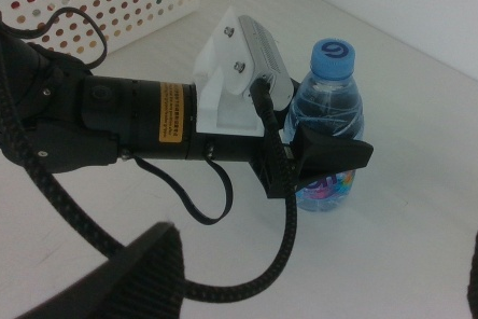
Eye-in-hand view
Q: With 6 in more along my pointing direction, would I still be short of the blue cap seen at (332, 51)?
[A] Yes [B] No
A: [A]
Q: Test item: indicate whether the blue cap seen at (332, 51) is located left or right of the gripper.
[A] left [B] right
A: [B]
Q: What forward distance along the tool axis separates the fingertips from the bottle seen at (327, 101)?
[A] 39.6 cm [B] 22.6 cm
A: [B]
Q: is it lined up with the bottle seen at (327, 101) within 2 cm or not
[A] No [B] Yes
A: [A]
